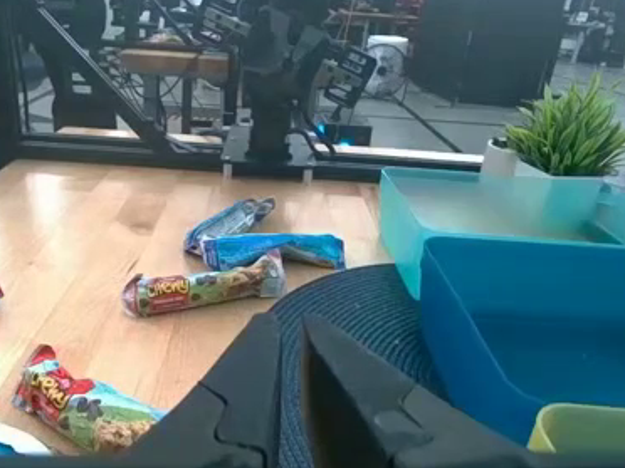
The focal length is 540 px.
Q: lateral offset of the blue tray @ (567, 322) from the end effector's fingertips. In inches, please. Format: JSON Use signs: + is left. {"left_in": -9.9}
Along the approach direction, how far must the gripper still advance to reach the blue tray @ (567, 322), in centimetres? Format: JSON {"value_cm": 29.4}
